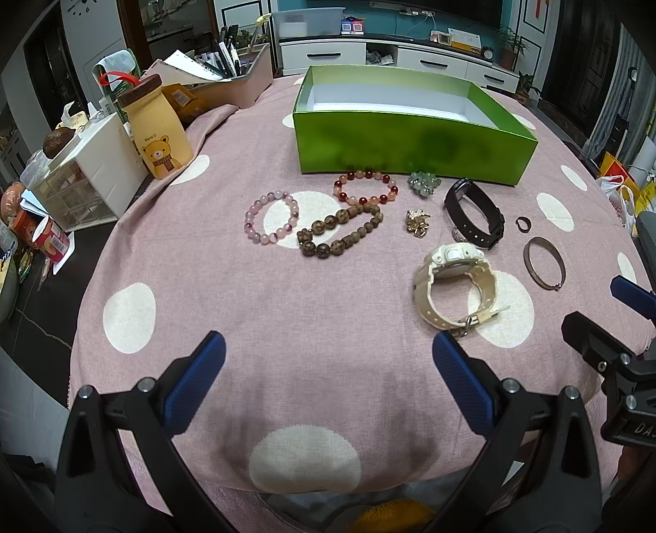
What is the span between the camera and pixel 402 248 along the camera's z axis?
205mm

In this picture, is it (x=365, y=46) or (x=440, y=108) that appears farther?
(x=365, y=46)

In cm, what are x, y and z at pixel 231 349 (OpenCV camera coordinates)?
(-6.9, 6.4, 16.3)

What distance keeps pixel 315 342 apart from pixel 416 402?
81 mm

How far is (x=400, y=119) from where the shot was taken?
200 mm

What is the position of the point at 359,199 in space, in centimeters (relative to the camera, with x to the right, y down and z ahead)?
(3.0, -5.8, 23.2)

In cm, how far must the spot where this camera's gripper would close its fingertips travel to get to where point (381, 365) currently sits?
5.6

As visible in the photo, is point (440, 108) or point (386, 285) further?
point (440, 108)

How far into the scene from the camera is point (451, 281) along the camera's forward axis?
7.36 inches

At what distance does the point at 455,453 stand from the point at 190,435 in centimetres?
18.3

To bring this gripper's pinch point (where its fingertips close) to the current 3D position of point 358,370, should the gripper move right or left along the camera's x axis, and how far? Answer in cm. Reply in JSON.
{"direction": "right", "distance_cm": 2.0}

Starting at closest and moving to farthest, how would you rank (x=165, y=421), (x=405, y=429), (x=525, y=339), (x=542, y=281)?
(x=165, y=421), (x=405, y=429), (x=525, y=339), (x=542, y=281)

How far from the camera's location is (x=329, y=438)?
12.9cm

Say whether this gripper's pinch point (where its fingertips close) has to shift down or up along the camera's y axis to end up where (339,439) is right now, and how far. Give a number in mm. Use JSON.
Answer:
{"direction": "down", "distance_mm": 78}

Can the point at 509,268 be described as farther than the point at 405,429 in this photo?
Yes

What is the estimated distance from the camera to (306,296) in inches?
7.25

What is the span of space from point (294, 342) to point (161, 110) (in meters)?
0.31

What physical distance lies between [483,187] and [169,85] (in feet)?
1.54

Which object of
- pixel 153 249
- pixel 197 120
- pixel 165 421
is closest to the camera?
pixel 165 421

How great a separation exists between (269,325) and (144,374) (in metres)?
0.12

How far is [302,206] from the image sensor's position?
0.774 ft

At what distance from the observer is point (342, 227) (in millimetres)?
220

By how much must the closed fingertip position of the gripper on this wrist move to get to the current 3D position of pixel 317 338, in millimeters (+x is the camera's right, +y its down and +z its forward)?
(-7, 19, 37)

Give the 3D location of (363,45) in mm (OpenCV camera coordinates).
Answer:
(253, -1521, 1288)

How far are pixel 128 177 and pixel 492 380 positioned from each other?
0.42 meters

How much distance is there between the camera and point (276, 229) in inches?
8.74

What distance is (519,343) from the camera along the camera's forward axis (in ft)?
0.50
